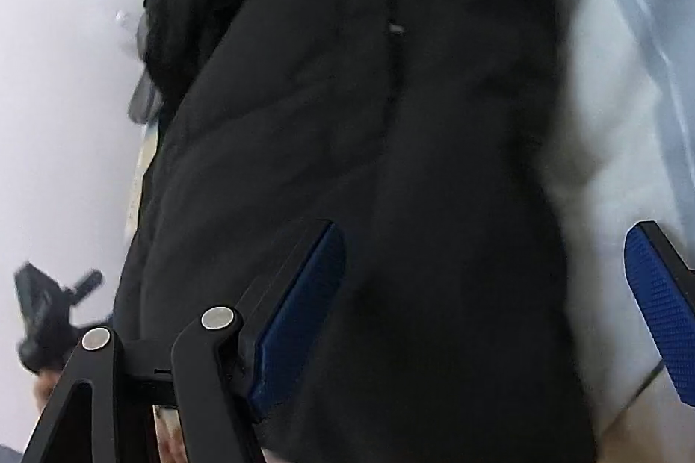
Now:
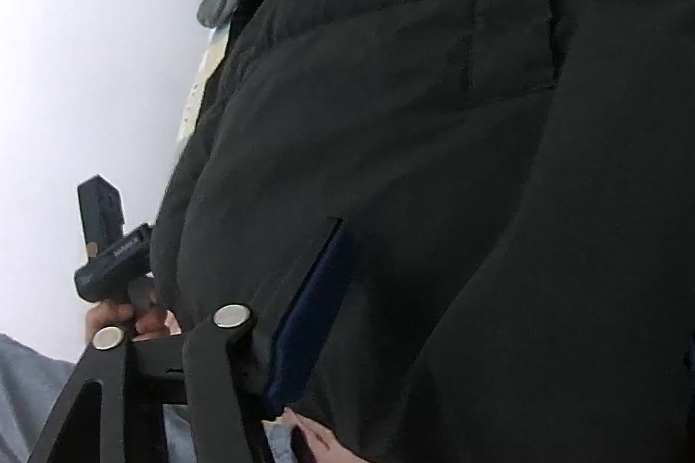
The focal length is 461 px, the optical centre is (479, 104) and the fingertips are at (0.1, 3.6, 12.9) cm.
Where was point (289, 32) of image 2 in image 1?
[202, 129]
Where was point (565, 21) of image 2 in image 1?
[403, 94]
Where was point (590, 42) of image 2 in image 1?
[411, 113]
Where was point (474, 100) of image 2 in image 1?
[338, 169]
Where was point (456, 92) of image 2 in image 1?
[324, 165]
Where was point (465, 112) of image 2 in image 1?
[333, 180]
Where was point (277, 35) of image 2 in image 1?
[193, 132]
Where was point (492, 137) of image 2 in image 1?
[346, 202]
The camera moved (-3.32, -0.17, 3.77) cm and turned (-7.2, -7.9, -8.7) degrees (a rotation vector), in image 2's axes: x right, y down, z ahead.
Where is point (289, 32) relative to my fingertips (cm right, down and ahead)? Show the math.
Same point in image 1: (202, 129)
Lens distortion: too large to triangulate
Depth ≈ 24.9 cm
Right of the camera ≈ -11.0 cm
Down from the camera ≈ -4.2 cm
From the fingertips = (right, down, depth) - fingertips = (-11.0, -4.2, 24.9) - (0.1, 3.6, 12.9) = (-11.1, -7.8, 12.0) cm
If I closed now, would that point be between the fingertips? no
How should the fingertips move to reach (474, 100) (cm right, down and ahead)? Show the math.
Same point in image 1: (338, 169)
Lens distortion: too large to triangulate
Depth ≈ 14.9 cm
Right of the camera = (x - centre x) × depth / focal length = (474 - 479) × 14.9 / 461 = -0.2 cm
Down from the camera = (y - centre y) × depth / focal length = (100 - 104) × 14.9 / 461 = -0.1 cm
From the fingertips = (right, down, depth) - fingertips = (-0.2, -0.1, 14.9) - (0.1, 3.6, 12.9) = (-0.3, -3.7, 2.0) cm
If I closed now, would that point be between the fingertips? no
